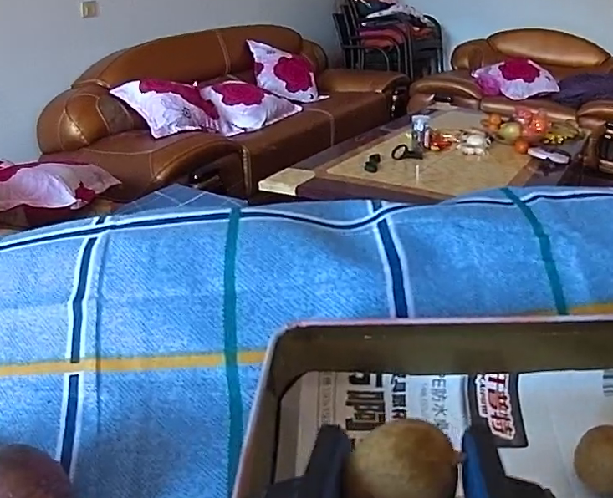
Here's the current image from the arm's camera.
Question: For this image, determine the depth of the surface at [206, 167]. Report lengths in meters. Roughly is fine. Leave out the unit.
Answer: 1.9

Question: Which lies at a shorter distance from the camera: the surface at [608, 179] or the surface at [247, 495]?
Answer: surface at [247, 495]

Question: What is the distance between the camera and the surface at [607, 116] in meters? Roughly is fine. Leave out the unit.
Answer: 2.5

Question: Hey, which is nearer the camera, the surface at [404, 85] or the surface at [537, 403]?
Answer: surface at [537, 403]

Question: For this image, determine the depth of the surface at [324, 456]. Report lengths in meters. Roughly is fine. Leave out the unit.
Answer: 0.1

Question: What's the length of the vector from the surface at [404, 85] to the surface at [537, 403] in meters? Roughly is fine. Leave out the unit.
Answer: 3.3

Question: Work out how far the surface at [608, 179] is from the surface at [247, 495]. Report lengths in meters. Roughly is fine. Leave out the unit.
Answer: 3.0

